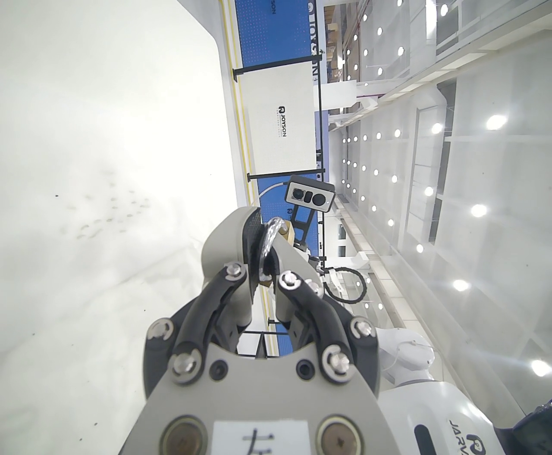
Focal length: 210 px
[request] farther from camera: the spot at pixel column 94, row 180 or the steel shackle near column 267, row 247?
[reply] The spot at pixel column 94, row 180.
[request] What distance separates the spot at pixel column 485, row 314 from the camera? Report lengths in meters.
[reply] Approximately 3.239 m.
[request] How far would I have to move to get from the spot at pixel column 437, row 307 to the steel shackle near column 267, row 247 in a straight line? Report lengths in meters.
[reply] Approximately 5.775 m.
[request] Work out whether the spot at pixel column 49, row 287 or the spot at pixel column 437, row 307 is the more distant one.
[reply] The spot at pixel column 437, row 307.
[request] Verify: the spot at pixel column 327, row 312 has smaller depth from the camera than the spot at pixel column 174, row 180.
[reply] Yes.
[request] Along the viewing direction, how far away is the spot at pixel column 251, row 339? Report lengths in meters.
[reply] Approximately 2.432 m.
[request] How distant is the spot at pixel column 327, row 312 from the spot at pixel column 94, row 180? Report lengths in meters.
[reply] Approximately 0.260 m.
